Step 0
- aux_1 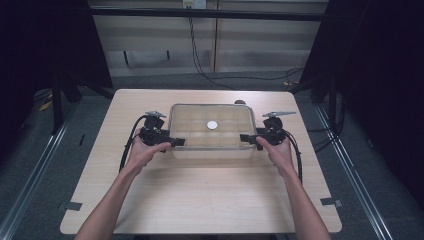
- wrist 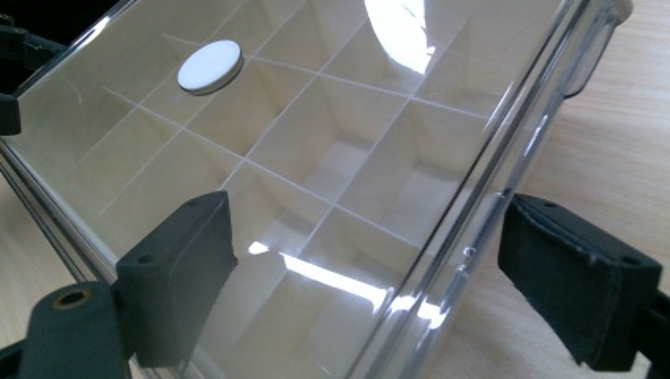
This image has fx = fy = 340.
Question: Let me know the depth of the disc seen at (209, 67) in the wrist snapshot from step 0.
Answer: 6.5 inches

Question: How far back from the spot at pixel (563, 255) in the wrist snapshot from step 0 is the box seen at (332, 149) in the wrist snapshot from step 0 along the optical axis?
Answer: 5.6 inches

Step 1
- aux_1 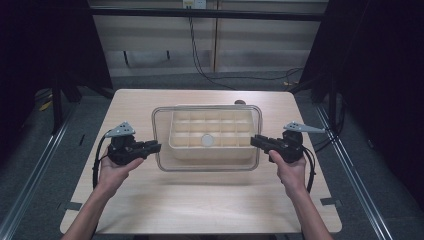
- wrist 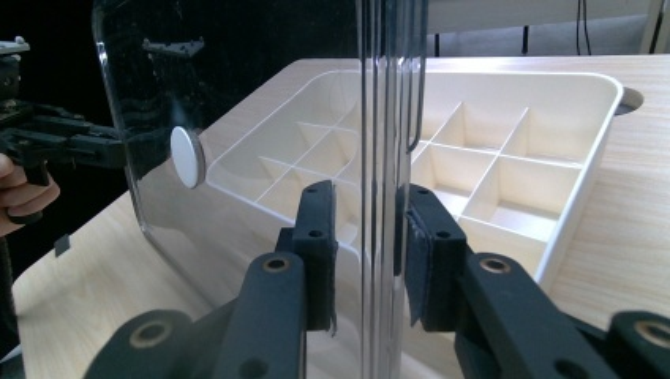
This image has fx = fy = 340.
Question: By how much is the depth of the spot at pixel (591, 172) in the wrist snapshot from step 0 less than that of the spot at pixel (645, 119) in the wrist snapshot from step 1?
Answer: 4.8 inches

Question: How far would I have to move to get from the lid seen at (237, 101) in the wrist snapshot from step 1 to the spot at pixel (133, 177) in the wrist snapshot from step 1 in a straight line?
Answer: 7.4 inches

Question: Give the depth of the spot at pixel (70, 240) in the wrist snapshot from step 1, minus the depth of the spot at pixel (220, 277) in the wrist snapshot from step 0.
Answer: 16.2 inches

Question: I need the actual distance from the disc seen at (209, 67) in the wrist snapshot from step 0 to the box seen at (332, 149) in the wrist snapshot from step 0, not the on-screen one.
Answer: 3.4 inches

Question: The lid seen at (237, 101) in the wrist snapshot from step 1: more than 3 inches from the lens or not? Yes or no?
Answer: yes

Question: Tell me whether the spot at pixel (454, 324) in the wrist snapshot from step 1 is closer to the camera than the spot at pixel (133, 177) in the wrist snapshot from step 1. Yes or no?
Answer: yes

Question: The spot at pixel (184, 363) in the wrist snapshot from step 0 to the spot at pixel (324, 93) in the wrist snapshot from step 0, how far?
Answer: 6.1 inches

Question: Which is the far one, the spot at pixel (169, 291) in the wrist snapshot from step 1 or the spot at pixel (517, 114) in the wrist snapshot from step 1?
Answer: the spot at pixel (169, 291) in the wrist snapshot from step 1

